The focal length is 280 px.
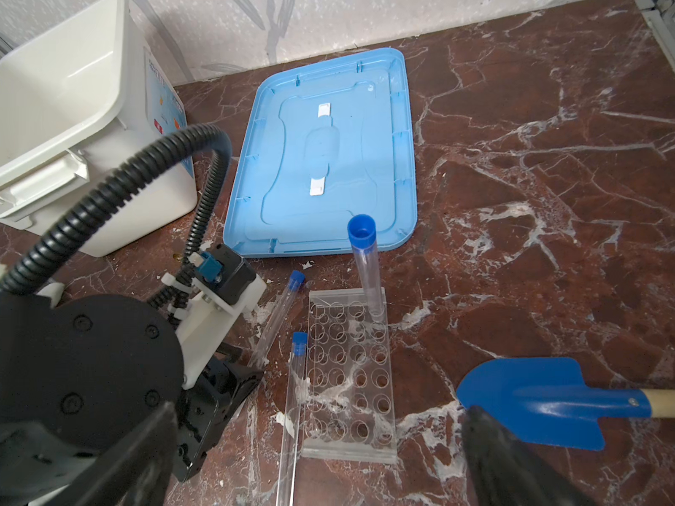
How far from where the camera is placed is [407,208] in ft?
1.12

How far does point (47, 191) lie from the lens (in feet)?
0.88

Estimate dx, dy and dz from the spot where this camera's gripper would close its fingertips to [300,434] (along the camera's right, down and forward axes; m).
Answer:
(-0.027, 0.110, 0.174)

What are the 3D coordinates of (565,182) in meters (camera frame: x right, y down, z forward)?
(0.241, -0.071, 0.325)

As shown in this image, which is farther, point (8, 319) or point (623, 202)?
point (623, 202)

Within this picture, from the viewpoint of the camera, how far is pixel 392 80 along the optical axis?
0.44 m

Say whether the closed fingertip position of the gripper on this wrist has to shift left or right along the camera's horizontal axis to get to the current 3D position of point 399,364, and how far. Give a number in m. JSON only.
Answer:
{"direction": "right", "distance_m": 0.067}

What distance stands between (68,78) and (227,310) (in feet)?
1.83

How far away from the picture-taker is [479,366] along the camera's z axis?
0.26 metres

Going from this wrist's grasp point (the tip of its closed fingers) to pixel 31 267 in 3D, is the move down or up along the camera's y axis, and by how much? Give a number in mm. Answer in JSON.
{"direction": "up", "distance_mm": 47}

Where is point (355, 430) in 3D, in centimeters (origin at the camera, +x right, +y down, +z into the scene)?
(1.6, 15.1, 25.9)

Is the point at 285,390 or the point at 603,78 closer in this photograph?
the point at 285,390

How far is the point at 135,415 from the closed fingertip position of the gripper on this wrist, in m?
0.07

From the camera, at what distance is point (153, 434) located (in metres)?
0.08

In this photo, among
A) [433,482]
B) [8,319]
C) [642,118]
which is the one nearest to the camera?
[8,319]

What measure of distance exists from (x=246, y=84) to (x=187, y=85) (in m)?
0.15

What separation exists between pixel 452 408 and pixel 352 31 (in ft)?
1.90

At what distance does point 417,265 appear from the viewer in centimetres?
31.7

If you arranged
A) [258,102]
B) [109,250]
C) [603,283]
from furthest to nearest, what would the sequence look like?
[258,102]
[109,250]
[603,283]

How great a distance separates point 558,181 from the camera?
328 mm

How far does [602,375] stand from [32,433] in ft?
1.16

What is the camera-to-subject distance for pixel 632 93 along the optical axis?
0.35m

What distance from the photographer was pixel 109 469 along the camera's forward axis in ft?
0.21

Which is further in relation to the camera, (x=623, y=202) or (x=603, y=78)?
(x=603, y=78)

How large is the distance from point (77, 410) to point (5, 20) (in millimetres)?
903

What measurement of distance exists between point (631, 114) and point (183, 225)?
571 mm

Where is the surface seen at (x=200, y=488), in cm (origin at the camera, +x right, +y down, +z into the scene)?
(-13.3, 21.2, 26.3)
